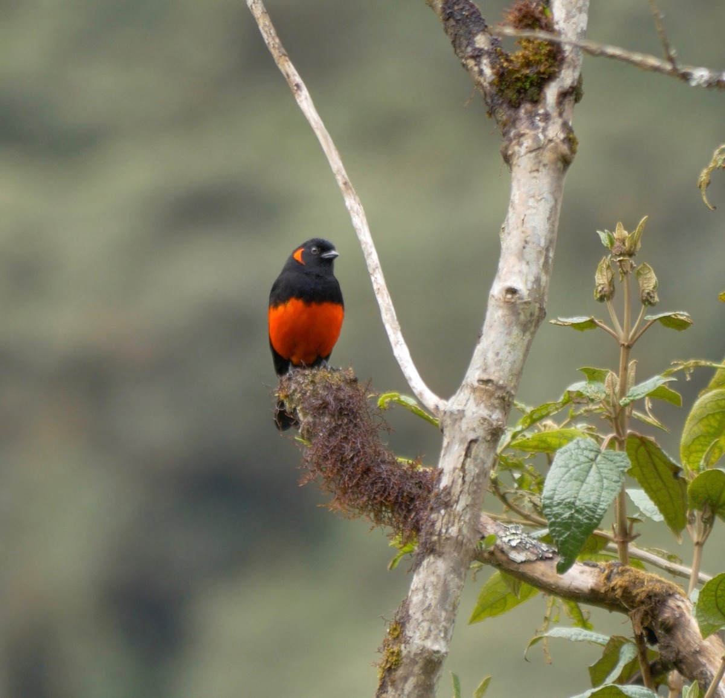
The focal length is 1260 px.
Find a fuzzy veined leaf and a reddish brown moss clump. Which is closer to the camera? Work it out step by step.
Fuzzy veined leaf: at (579, 494), depth ≈ 99.5 cm
Reddish brown moss clump: at (354, 452), depth ≈ 119.3 cm
Compare the depths: 99.5 < 119.3
Answer: fuzzy veined leaf
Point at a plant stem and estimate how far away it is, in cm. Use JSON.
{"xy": [623, 419], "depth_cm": 107.7}
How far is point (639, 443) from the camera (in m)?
1.114
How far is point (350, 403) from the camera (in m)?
1.281
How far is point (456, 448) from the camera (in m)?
1.024
